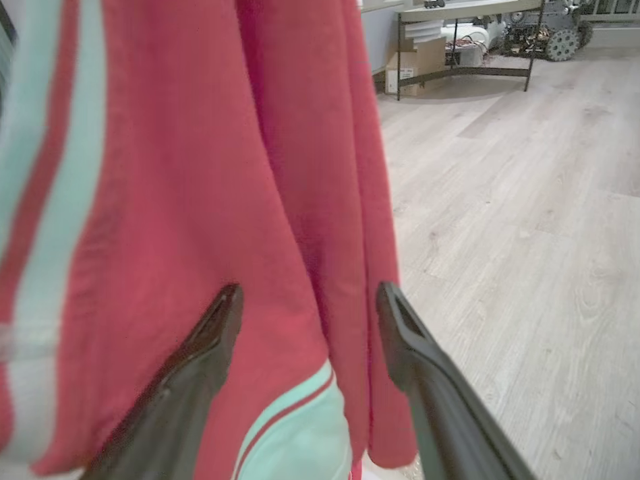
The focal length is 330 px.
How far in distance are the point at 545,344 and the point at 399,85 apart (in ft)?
5.977

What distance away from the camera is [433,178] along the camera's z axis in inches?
48.89

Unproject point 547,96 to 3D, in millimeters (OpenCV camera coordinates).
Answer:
(1204, -757, 1807)

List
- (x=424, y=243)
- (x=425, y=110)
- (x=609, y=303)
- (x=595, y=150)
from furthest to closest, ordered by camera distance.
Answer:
(x=425, y=110), (x=595, y=150), (x=424, y=243), (x=609, y=303)

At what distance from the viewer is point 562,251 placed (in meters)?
0.856

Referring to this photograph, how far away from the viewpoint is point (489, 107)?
5.865ft

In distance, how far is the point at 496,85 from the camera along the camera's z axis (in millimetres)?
2105

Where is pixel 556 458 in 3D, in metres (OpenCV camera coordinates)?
(0.349, 0.323, 0.503)

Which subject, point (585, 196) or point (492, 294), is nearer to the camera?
point (492, 294)

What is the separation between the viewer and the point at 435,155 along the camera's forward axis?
4.582 ft

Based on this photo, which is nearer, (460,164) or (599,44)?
(460,164)

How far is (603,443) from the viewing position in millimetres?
511

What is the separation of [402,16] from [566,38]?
133.6cm

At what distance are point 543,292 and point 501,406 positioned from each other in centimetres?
31.1

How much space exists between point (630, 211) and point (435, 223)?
527mm

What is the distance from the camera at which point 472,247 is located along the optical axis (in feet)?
2.984

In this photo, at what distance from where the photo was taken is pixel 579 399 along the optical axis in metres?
0.566

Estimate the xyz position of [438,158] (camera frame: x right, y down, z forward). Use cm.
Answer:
(47.3, -32.4, 137.2)

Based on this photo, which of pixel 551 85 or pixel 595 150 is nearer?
pixel 595 150

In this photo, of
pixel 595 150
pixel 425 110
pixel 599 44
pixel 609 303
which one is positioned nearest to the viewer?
pixel 609 303

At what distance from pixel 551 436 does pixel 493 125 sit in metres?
1.410

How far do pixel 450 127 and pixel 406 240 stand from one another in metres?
0.919

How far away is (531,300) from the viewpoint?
746 millimetres
